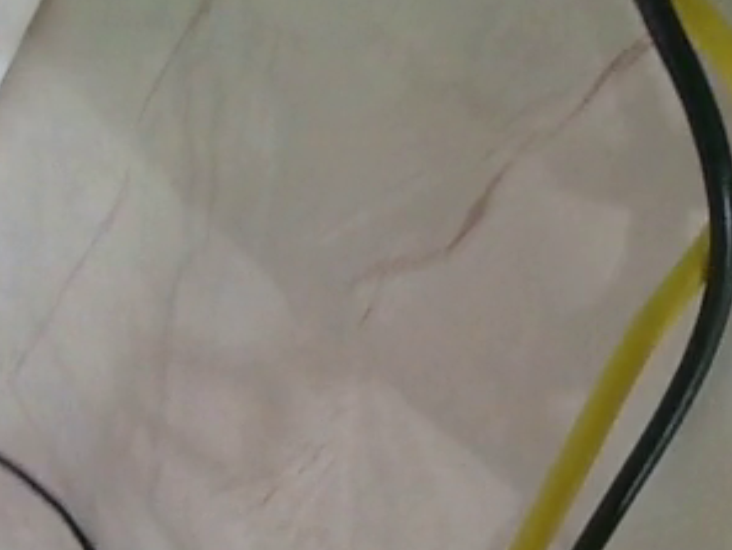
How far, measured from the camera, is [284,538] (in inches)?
5.67

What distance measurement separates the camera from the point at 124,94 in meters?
0.156

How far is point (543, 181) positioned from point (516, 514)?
0.039 metres

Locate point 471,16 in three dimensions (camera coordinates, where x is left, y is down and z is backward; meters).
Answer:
(-0.011, -0.027, -0.103)

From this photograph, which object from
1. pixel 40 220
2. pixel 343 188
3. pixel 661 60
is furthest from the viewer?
pixel 40 220

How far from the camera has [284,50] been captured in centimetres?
12.6

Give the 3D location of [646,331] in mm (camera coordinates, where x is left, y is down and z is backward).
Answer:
(-27, 5, -90)

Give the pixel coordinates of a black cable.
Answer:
[723, 242]

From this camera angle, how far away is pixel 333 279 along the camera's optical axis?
4.98 inches

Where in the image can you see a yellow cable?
(582, 440)

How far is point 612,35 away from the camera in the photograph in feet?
0.298

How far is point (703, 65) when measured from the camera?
8.4cm

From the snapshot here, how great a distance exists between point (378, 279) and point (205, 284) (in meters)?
0.038

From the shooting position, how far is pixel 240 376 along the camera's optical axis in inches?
5.75

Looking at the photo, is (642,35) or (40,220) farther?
(40,220)

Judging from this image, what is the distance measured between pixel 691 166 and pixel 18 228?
14.2cm

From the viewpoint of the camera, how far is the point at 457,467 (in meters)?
0.115

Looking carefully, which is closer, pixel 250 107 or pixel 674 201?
pixel 674 201

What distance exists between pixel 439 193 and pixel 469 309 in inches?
0.53
